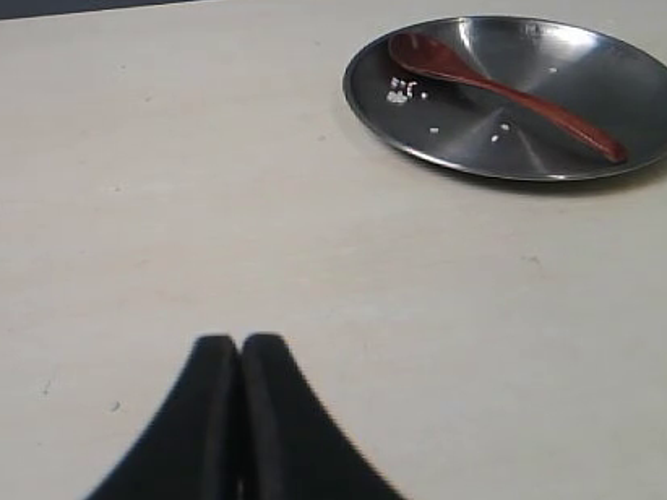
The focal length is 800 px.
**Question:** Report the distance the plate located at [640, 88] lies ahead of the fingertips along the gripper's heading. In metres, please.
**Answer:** 0.371 metres

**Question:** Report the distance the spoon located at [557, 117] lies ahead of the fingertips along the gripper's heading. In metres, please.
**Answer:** 0.339 metres

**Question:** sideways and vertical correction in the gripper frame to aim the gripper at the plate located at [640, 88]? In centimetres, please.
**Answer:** right 24.5 centimetres, then down 4.4 centimetres

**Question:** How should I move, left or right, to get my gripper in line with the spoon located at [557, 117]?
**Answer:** right

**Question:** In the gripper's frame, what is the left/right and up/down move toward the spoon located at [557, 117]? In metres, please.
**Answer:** right 0.184 metres, then down 0.053 metres

